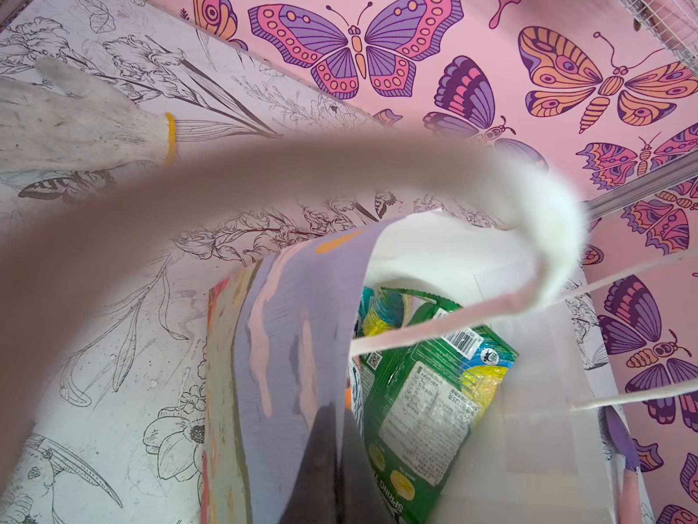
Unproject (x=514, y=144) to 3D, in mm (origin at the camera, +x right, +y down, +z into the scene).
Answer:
(360, -241, 667)

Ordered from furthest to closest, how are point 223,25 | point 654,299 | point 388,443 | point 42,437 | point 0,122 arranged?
point 654,299 → point 223,25 → point 0,122 → point 42,437 → point 388,443

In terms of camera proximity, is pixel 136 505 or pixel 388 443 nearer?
pixel 388 443

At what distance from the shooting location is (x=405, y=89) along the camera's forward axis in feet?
1.863

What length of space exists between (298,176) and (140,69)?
0.249 m

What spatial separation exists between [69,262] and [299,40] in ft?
1.510

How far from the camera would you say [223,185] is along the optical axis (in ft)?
1.272

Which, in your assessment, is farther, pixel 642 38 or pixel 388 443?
pixel 642 38

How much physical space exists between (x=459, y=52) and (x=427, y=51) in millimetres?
52

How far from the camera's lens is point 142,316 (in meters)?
0.296

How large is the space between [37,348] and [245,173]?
279 mm

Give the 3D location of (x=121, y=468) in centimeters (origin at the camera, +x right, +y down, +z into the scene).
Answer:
(-20.0, 17.0, 25.3)

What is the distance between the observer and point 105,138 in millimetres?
329

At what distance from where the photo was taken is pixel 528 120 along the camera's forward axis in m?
0.614

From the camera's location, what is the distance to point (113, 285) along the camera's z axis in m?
0.293

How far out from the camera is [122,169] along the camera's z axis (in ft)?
1.096

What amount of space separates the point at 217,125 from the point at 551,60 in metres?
0.559

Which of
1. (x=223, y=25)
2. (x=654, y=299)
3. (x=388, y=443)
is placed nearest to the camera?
(x=388, y=443)

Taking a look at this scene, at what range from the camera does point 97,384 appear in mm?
263

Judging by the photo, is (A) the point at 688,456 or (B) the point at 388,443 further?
(A) the point at 688,456

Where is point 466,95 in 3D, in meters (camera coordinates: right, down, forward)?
(0.221, -0.298, 0.574)

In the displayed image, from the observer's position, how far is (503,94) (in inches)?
22.43

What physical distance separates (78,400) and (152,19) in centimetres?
49.1
